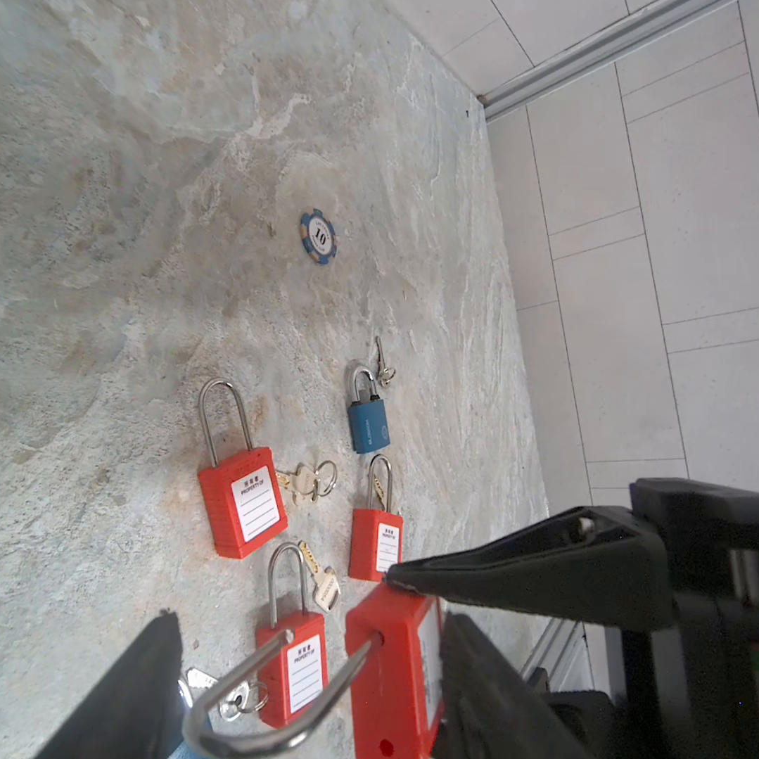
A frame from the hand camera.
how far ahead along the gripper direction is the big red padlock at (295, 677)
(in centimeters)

9.9cm.

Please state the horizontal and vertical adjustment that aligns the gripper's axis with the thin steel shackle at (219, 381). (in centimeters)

Left: 4.9cm / down: 3.8cm.

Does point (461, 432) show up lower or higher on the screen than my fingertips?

Higher.

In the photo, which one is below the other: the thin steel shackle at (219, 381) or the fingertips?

The fingertips.

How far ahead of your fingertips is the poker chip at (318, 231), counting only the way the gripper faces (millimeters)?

305mm.

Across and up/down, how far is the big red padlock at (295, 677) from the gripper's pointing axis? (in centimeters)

Left: 0.7cm / down: 17.1cm.

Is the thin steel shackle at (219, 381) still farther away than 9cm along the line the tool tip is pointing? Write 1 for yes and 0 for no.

1

